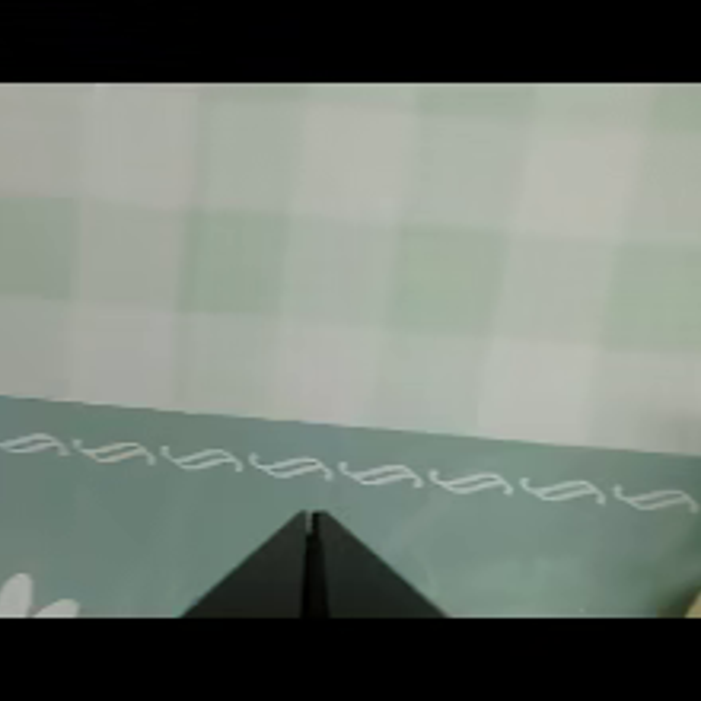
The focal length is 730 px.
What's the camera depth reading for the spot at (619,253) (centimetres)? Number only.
28.8
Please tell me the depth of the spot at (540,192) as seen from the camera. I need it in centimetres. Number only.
28.4
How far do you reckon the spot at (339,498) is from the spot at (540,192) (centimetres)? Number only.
14.5
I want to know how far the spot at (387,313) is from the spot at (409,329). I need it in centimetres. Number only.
1.1
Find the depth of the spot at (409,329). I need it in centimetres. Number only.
29.3
